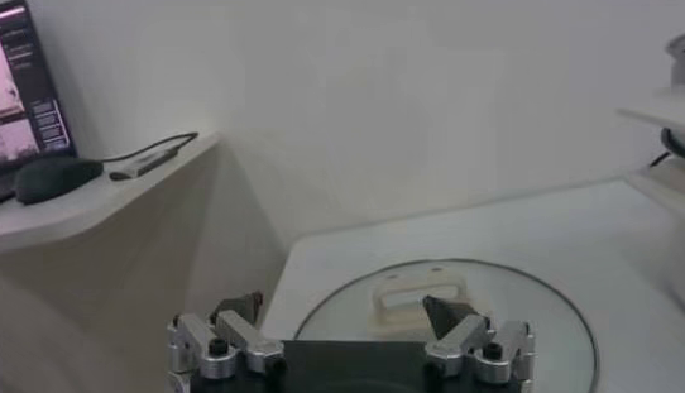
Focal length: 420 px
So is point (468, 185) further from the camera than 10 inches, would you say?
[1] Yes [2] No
1
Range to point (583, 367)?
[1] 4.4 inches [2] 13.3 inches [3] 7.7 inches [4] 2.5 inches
2
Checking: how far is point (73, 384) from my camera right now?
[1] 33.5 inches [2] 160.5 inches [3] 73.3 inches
1
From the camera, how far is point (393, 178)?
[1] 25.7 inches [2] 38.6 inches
1
